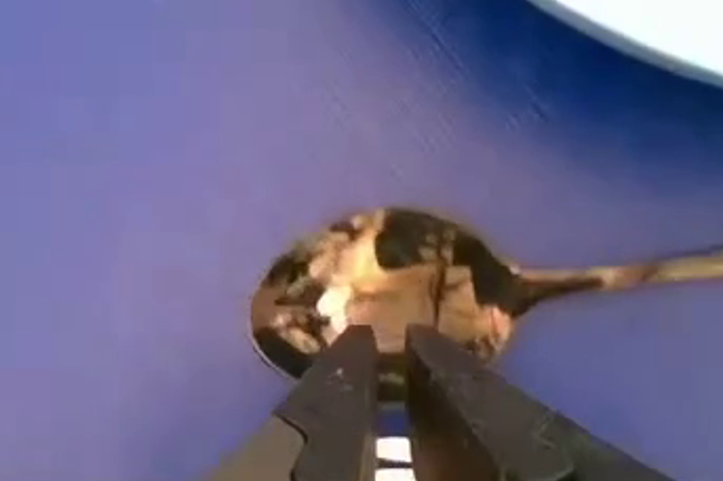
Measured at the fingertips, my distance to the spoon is 3.5cm.
